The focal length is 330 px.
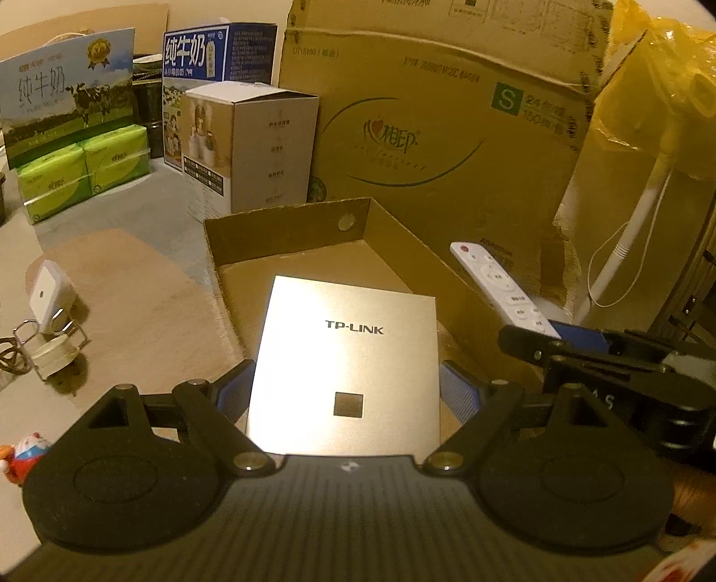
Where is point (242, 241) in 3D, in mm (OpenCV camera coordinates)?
(-117, -46, 356)

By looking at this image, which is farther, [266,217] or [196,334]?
[266,217]

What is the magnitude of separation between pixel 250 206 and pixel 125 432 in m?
0.358

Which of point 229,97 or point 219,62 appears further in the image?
point 219,62

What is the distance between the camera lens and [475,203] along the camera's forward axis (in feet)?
1.110

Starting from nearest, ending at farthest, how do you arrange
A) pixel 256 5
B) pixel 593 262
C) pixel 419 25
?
pixel 419 25 < pixel 593 262 < pixel 256 5

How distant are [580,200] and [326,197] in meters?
0.741

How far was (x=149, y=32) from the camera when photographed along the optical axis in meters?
1.123

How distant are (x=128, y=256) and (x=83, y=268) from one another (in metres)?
0.065

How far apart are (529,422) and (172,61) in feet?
2.146

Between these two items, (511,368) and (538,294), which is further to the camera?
(538,294)

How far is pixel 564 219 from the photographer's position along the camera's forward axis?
25.73 inches

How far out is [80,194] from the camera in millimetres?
418

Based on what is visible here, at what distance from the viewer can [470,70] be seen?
0.879ft

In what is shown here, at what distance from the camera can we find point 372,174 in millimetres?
394

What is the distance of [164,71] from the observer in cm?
44.9

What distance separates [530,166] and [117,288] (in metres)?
0.457

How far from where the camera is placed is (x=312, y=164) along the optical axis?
0.440 meters

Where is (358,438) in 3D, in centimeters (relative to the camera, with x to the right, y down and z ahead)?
(0.4, 6.2, 12.4)

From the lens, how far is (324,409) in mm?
128

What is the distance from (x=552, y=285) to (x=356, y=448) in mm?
453

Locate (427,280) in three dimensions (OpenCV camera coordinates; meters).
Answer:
(0.084, -0.004, 0.352)

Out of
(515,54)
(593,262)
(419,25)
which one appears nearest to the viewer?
(515,54)
